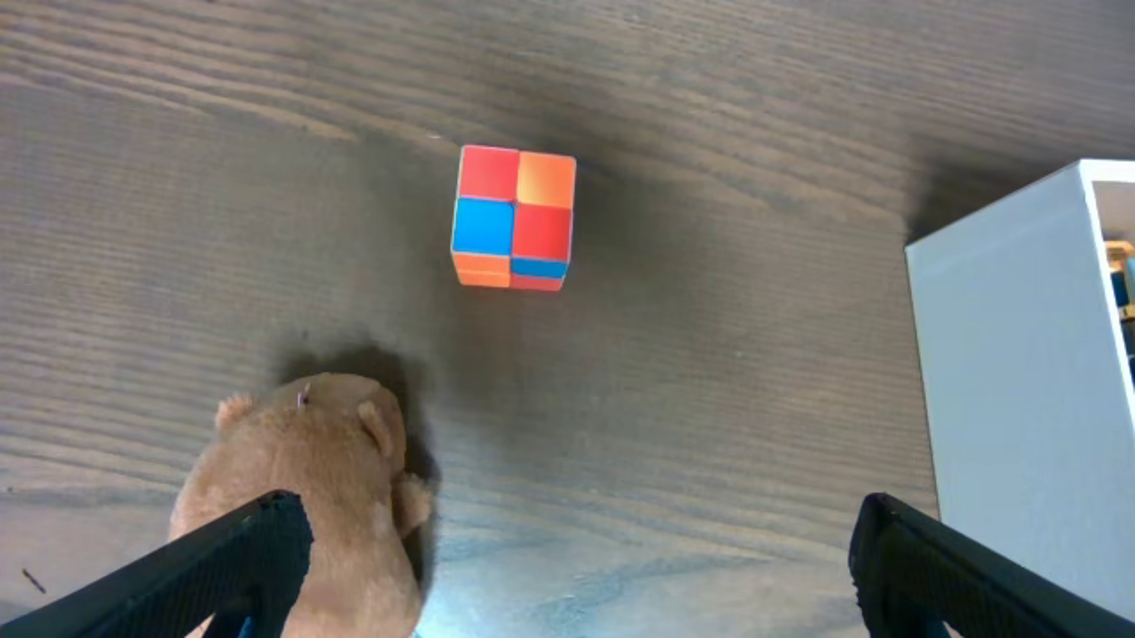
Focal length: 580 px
With y growing downward, would a filter keeping objects whose y is smaller than the y of the cube at x=509, y=241 keep the brown plush toy?
Answer: no
Which direction, right or left, would you tug the brown plush toy to get it nearer the middle of the image?
Answer: right
Which of the cube at x=509, y=241 or the brown plush toy survives longer if the picture is cropped downward from its top?
Answer: the brown plush toy
Does nudging the brown plush toy on its left side, as the camera sees it, move it farther or closer, relative to the cube at x=509, y=241?
Answer: closer
